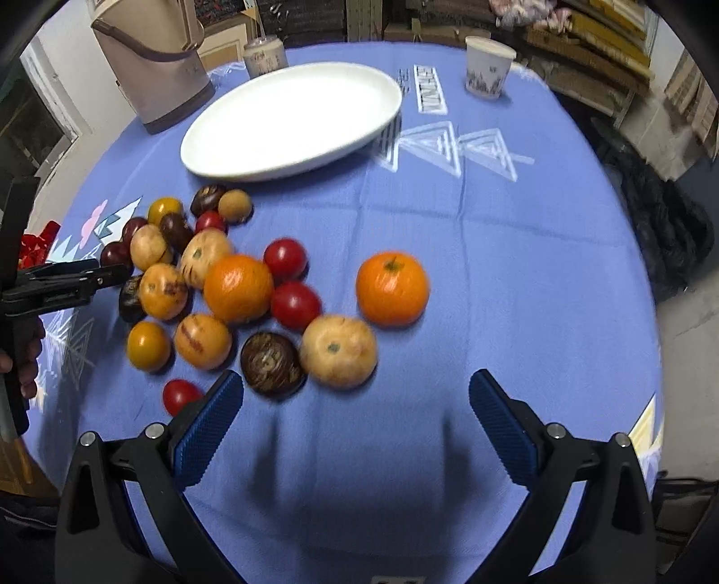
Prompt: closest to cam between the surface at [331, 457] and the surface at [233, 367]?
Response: The surface at [331, 457] is closer to the camera.

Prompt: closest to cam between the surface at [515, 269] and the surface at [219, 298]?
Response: The surface at [219, 298] is closer to the camera.

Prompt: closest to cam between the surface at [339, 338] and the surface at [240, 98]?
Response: The surface at [339, 338] is closer to the camera.

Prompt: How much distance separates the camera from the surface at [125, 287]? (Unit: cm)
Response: Roughly 18.5 cm.

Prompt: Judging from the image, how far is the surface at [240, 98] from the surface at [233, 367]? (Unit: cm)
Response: Around 35.6 cm.

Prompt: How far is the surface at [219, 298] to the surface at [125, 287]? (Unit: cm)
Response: Best guess: 12.8 cm.

